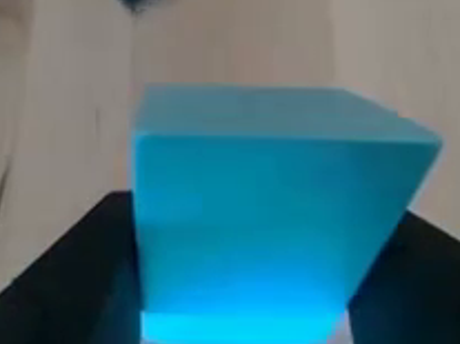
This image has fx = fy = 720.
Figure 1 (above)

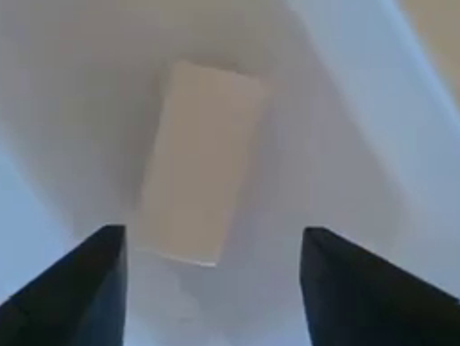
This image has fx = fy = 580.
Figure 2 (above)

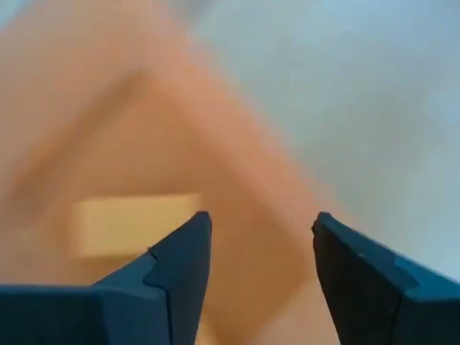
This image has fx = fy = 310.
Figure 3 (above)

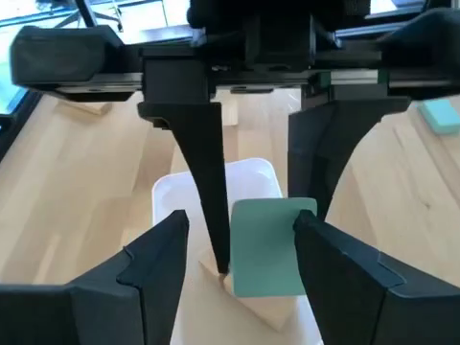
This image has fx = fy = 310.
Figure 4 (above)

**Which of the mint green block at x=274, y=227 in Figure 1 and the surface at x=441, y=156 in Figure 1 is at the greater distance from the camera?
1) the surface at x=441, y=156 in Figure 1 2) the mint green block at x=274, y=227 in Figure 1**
1) the surface at x=441, y=156 in Figure 1

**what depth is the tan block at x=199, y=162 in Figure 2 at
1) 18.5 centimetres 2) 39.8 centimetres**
1) 18.5 centimetres

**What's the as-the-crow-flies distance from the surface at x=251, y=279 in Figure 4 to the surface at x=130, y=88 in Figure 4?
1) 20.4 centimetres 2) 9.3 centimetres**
2) 9.3 centimetres

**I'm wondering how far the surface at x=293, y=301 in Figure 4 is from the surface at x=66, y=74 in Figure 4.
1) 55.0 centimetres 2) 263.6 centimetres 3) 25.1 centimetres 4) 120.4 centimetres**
3) 25.1 centimetres

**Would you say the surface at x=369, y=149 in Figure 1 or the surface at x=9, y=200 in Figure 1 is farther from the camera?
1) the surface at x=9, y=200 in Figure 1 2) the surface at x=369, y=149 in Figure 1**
1) the surface at x=9, y=200 in Figure 1

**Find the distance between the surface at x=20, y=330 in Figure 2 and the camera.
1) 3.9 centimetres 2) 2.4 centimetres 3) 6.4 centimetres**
3) 6.4 centimetres

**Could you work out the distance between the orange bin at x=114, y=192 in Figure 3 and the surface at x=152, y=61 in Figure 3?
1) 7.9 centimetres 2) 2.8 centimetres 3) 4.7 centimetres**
1) 7.9 centimetres

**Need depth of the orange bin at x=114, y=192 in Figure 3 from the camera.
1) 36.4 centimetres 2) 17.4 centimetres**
2) 17.4 centimetres

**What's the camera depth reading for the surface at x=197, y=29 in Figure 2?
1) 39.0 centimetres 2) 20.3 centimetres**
2) 20.3 centimetres

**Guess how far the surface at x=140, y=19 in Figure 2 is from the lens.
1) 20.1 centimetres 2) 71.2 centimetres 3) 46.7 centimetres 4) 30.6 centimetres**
1) 20.1 centimetres

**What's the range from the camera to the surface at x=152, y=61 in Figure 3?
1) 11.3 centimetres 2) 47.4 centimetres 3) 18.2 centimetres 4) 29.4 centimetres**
3) 18.2 centimetres

